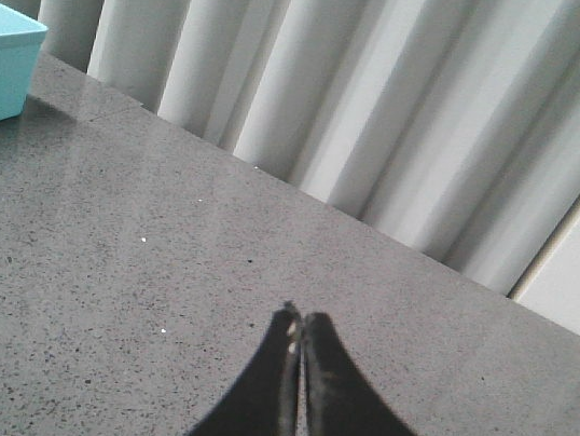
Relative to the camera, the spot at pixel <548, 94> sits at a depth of 61.2 cm.
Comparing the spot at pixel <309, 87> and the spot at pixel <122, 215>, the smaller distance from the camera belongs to the spot at pixel <122, 215>.
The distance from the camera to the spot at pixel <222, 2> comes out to 67.2 cm.
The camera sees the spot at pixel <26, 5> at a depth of 77.5 cm.
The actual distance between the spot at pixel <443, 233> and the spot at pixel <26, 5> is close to 67.5 cm.
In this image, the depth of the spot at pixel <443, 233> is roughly 69.8 cm.
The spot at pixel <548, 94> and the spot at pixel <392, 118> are 18.2 cm apart.
